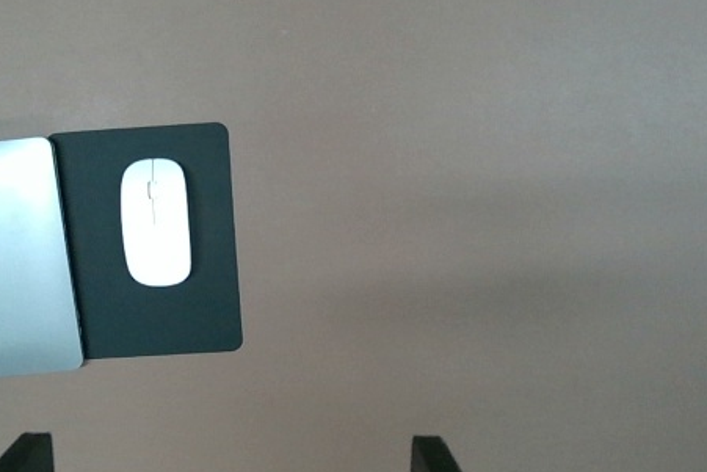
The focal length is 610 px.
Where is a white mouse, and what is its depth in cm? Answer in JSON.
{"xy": [155, 192], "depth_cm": 53.6}
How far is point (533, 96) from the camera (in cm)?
53.3
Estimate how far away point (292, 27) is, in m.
0.53
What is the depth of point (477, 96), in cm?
53.3
